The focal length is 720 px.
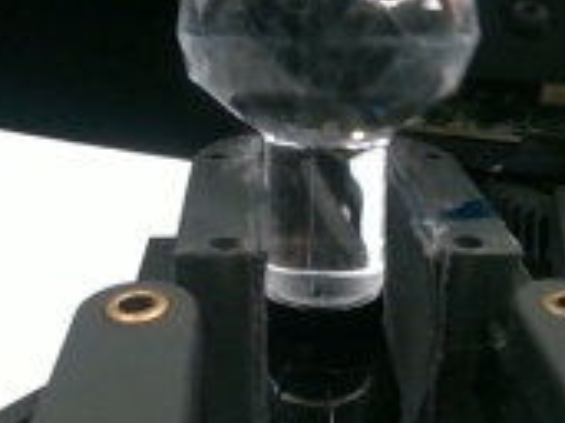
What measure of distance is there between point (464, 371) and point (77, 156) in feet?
1.349

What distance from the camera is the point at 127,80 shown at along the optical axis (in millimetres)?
1029

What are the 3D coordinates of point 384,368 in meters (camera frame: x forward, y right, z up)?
(0.097, 0.014, -0.021)

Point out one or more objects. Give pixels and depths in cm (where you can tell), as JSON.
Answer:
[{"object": "faceted crystal knob", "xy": [328, 28], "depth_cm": 8.0}, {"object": "clear stem", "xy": [328, 226]}]

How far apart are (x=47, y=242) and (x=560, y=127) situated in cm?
28.2

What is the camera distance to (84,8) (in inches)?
40.03

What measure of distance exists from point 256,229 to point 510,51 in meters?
0.079

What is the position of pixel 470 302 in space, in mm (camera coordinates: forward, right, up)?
(82, 22, -10)

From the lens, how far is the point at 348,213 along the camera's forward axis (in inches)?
3.78

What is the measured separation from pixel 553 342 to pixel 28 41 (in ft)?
3.606

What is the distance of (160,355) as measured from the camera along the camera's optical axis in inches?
2.64

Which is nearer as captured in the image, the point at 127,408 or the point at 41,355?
the point at 127,408

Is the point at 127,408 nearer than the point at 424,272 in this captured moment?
Yes

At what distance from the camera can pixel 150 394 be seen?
61 mm

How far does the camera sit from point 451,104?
0.158 meters

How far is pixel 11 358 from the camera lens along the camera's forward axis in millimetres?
278

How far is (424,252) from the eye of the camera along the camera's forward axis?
0.085m

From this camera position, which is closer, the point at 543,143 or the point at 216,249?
the point at 216,249
